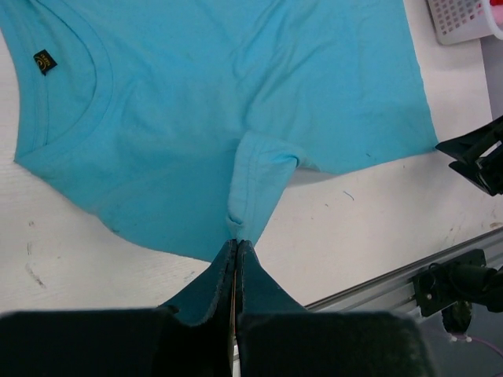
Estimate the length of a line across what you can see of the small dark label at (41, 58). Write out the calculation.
Actual size ≈ 1.9 cm
Opposite edges: (37, 53), (50, 69)
Size in the image = √((50 - 37)² + (69 - 53)²) = 21 px
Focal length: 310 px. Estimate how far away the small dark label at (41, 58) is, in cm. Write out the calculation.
Depth = focal length × actual size / size in the image = 310 × 1.9 / 21 = 28.0 cm
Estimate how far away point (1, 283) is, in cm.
27.3
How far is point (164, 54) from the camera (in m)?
0.35
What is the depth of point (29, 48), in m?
0.29
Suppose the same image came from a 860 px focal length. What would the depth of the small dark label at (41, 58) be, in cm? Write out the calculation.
Depth = focal length × actual size / size in the image = 860 × 1.9 / 21 = 77.8 cm
